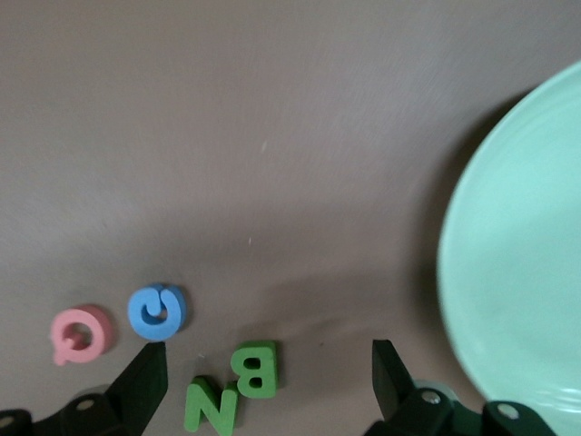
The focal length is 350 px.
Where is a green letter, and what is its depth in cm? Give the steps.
Pixel: (252, 362)
Opposite edges: (252, 341), (256, 397)
Apparent size = √((256 − 252)² + (397 − 341)²) = 56 px
True size ≈ 3.3 cm
Distance = focal length × true size ÷ apparent size = 350 × 3.3 ÷ 56 = 20.6 cm
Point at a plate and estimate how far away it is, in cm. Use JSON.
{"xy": [509, 252], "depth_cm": 18.5}
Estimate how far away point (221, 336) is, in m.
0.206
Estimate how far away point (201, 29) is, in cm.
18.7
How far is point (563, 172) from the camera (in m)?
0.179
